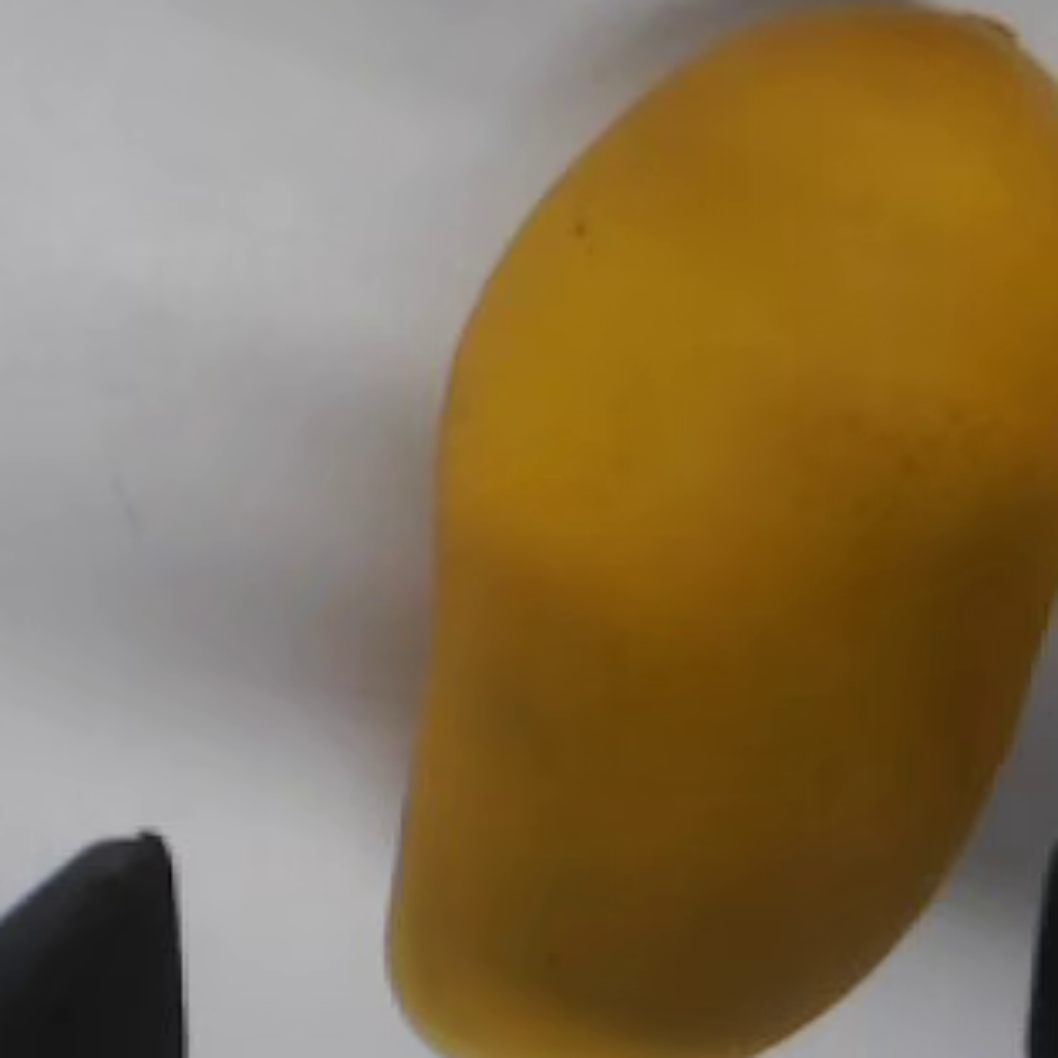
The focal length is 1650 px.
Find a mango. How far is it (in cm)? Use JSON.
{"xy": [780, 392], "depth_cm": 14.4}
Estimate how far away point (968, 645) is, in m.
0.155
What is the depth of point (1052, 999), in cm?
11.5
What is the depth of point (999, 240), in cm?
14.2
